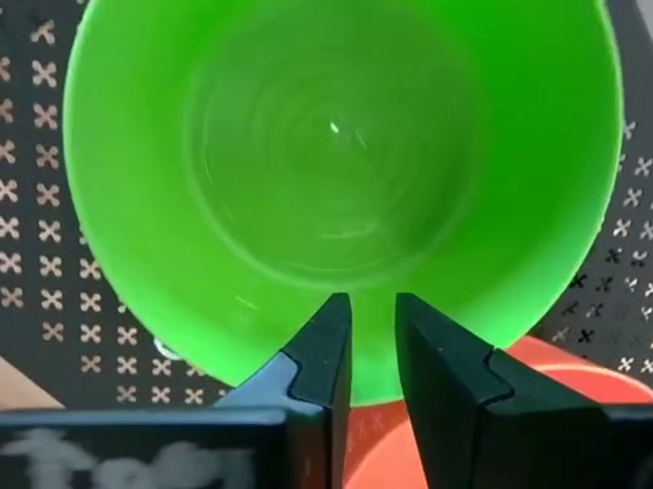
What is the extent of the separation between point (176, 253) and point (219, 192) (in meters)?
0.025

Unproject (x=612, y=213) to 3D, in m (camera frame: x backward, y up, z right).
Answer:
(-0.157, 0.011, 0.104)

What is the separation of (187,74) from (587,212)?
11.1cm

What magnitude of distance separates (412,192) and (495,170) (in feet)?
0.086

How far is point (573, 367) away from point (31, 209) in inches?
7.05

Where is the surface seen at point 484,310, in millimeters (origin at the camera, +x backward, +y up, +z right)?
(-124, -19, 45)

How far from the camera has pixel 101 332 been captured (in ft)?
0.484

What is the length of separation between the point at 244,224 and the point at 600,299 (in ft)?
0.453

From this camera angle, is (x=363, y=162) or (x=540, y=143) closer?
(x=540, y=143)

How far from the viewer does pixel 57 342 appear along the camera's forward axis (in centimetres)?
14.7

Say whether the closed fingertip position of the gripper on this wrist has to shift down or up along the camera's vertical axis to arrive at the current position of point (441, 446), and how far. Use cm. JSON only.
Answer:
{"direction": "down", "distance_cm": 1.7}

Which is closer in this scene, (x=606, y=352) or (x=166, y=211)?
(x=166, y=211)

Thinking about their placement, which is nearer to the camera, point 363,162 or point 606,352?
point 363,162

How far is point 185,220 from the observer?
127 millimetres

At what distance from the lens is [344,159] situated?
138 millimetres

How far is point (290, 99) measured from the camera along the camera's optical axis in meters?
0.131

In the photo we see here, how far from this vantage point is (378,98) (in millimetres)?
133

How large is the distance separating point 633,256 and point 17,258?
213 millimetres

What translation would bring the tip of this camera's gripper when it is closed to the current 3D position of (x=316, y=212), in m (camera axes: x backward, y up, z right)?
(-0.034, 0.028, -0.017)

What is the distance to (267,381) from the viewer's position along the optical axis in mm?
64

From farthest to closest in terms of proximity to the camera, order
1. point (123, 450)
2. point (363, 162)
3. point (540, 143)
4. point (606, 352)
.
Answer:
point (606, 352), point (363, 162), point (540, 143), point (123, 450)

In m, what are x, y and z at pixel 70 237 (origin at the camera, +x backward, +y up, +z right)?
(-0.137, 0.002, -0.078)

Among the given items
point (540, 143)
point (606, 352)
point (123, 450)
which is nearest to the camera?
point (123, 450)

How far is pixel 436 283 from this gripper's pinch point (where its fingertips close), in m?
0.037

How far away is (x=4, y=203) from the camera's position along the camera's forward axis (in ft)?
0.432

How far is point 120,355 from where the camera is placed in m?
0.151

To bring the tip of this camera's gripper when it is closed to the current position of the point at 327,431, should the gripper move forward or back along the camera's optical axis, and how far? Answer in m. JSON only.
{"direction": "back", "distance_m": 0.048}
